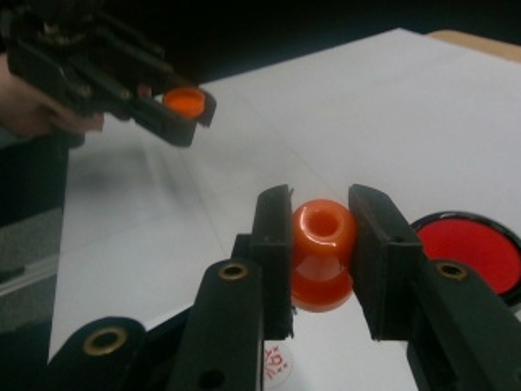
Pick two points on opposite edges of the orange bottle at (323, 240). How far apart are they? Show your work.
Actual span ≈ 2.9 cm
Opposite edges: (322, 310), (325, 199)
Span in the image = √((325 − 322)² + (310 − 199)²) = 111 px
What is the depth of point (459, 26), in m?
0.964
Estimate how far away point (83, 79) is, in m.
0.219
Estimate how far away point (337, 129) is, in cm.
33.9
